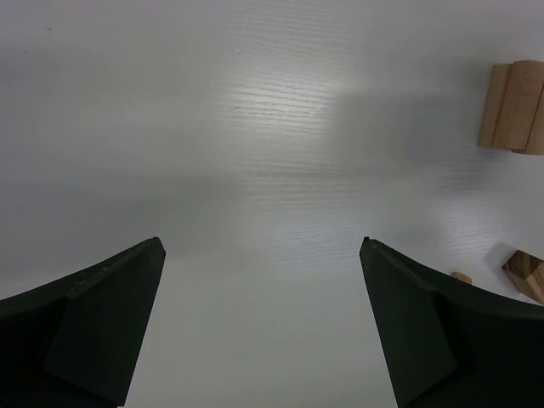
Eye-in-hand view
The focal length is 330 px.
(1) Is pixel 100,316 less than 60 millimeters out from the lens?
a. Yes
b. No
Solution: b
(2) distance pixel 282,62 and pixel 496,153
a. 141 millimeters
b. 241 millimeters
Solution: b
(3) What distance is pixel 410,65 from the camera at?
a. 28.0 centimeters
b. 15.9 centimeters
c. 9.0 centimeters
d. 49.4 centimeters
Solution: a
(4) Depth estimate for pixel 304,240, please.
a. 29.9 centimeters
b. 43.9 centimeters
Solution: a
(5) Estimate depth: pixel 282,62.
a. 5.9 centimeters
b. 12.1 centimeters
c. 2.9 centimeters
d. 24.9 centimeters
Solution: d
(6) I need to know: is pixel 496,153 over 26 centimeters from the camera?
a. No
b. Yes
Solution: b
